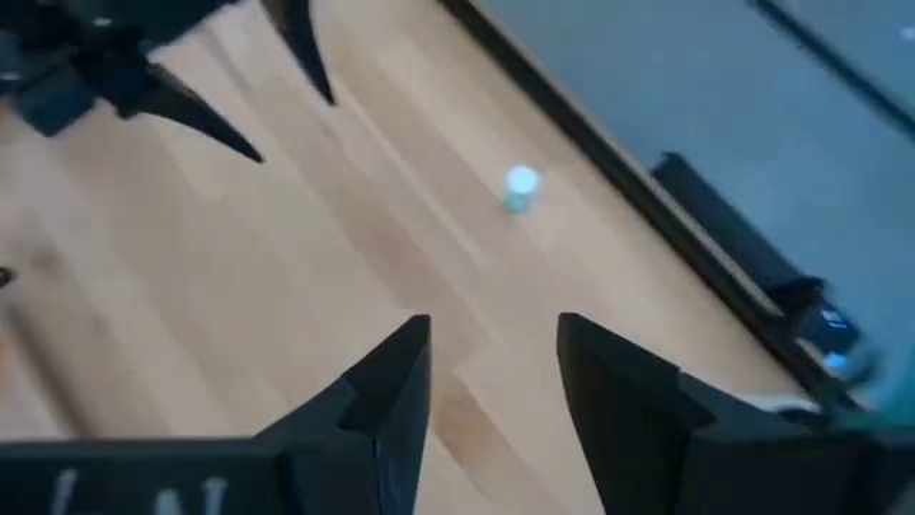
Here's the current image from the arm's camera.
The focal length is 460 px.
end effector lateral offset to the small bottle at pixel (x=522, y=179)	right 4.5 centimeters
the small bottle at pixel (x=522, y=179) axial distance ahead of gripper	31.3 centimeters
